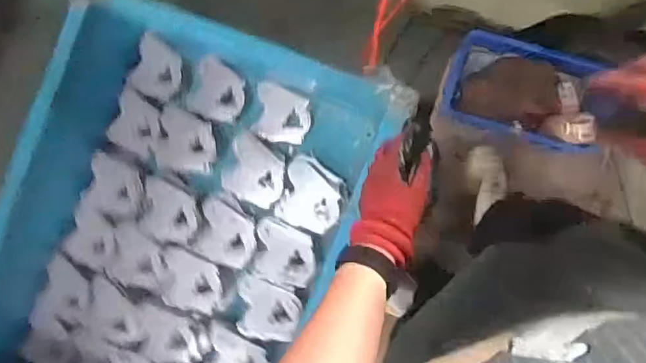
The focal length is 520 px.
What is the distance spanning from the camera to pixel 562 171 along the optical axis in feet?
4.048

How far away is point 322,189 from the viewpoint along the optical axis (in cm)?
122.2

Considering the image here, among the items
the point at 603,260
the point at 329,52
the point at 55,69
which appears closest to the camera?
the point at 603,260

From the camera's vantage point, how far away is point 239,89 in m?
1.257

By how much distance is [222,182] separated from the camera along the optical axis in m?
1.263

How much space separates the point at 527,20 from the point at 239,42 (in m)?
0.640

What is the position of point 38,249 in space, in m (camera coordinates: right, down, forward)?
(-0.667, 0.160, 1.189)

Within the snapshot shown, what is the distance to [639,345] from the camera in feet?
0.956

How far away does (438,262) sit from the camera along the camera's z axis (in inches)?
48.82

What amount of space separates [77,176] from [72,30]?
1.211ft

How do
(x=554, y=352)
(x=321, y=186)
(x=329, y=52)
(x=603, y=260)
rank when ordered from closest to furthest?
(x=554, y=352) → (x=603, y=260) → (x=321, y=186) → (x=329, y=52)

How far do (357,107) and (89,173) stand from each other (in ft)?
2.268

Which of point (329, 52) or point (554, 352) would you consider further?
point (329, 52)

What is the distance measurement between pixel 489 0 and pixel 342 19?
579mm

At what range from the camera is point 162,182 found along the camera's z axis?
49.73 inches

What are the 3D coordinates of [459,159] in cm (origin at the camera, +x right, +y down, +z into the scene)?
(31.1, -5.3, 122.8)

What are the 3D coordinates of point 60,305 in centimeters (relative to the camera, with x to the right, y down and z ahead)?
(-66.0, 31.1, 128.4)

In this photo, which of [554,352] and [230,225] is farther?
[230,225]

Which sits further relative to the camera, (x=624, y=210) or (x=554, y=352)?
(x=624, y=210)

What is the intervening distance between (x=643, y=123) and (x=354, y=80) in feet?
2.976

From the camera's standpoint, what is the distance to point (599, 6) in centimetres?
103.5

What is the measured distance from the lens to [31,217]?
112.9cm

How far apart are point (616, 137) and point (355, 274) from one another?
0.247 m
